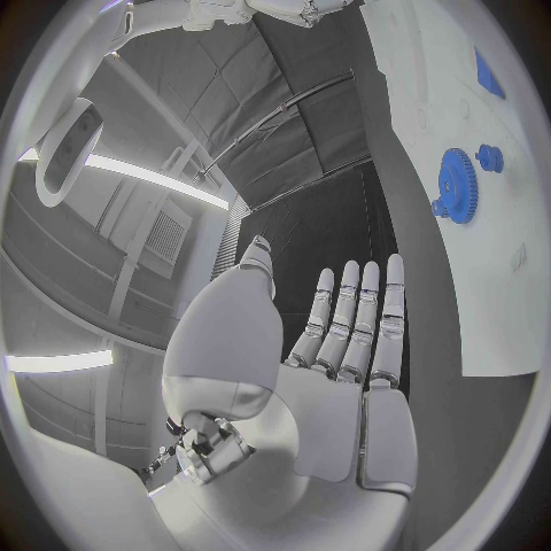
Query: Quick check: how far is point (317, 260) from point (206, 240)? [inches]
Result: My estimate is 71.8 in.
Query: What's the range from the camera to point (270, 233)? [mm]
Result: 1062 mm.
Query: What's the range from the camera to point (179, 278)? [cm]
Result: Looks like 173.4 cm.
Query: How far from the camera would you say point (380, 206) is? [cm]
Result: 67.9 cm, roughly.
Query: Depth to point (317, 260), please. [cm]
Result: It's about 80.7 cm away.
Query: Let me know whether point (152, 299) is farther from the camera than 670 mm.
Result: yes
